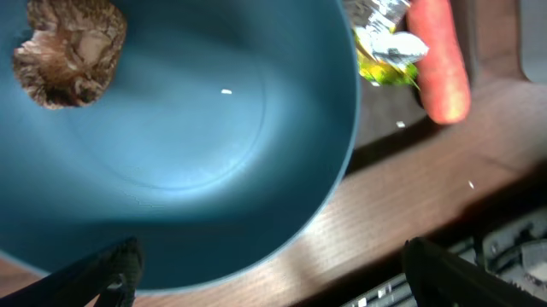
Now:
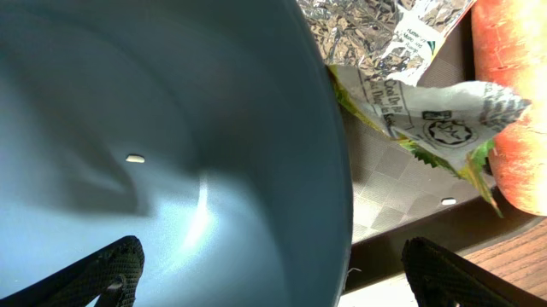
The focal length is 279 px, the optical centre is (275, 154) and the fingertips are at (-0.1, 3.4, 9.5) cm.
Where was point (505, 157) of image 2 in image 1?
[427, 90]
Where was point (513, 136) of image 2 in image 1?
[429, 78]
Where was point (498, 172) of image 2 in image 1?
[425, 101]
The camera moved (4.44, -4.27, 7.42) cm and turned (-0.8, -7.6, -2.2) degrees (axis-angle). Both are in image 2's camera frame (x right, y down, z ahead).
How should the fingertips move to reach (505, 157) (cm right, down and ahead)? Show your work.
Same point in image 1: (427, 90)
Lens distortion: small
Without the rotation = (427, 90) rotated by (0.8, 7.6, 2.2) degrees = (482, 87)
Disparity in y = 87 − 157 = -70 px
Pixels from centre = 87 − 154 = -67 px
Depth = (focal length × move down − pixels from centre × move ahead) / disparity = (279 × (-4.27) − (-67) × 7.42) / (-70) = (-1191.33 − (-497.14)) / (-70) = -694.19 / (-70) = 9.9 cm
Right of the camera = (x − centre x) × depth / focal length = (505 − 275) × 9.9 / 279 = 8.2 cm
Down from the camera = (y − centre y) × depth / focal length = (157 − 154) × 9.9 / 279 = 0.1 cm
Offset = (right, down, depth) − fingertips = (8.2, 0.1, 9.9) − (-0.1, 3.4, 9.5) = (8.3, -3.3, 0.4) cm
Between the fingers? no
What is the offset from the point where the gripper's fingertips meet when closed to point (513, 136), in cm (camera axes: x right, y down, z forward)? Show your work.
Same point in image 1: (429, 78)
Lens distortion: small
Without the rotation = (429, 78) rotated by (0.8, 7.6, 2.2) degrees = (485, 74)
Disparity in y = 74 − 136 = -62 px
Pixels from centre = 74 − 154 = -80 px
Depth = (focal length × move down − pixels from centre × move ahead) / disparity = (279 × (-4.27) − (-80) × 7.42) / (-62) = (-1191.33 − (-593.6)) / (-62) = -597.73 / (-62) = 9.6 cm
Right of the camera = (x − centre x) × depth / focal length = (513 − 275) × 9.6 / 279 = 8.2 cm
Down from the camera = (y − centre y) × depth / focal length = (136 − 154) × 9.6 / 279 = -0.6 cm
Offset = (right, down, depth) − fingertips = (8.2, -0.6, 9.6) − (-0.1, 3.4, 9.5) = (8.3, -4.0, 0.1) cm
Between the fingers? no
